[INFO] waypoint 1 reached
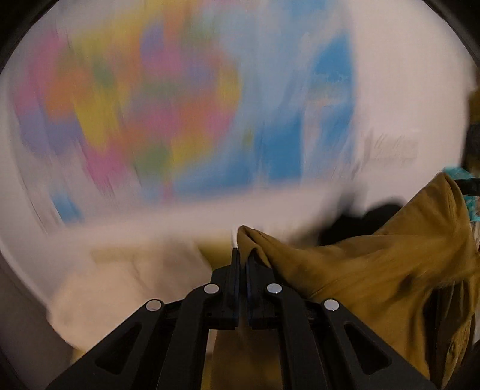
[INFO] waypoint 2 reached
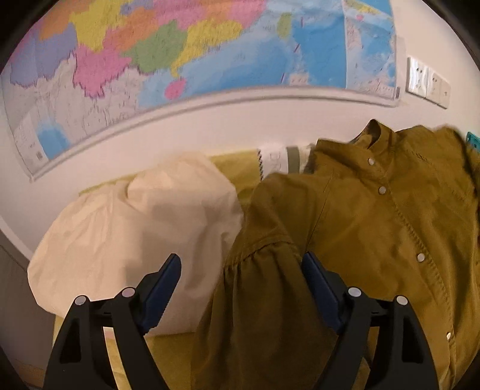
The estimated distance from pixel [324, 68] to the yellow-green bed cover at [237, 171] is 23.7 cm.
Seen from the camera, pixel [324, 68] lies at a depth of 20.8 cm.
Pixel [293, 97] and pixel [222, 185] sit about 18.2 cm from each other.
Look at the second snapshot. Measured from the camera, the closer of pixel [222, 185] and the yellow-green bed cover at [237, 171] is pixel [222, 185].
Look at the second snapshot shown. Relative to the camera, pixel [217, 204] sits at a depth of 23.9 cm.
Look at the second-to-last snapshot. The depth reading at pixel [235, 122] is 28.5 cm.
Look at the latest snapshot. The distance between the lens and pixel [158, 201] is 24.1 cm.
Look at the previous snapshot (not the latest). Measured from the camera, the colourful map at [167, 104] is 24.9 cm away.
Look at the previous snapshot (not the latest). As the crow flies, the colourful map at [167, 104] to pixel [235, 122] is 11.5 cm.
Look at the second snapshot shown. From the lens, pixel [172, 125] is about 26.7 cm away.
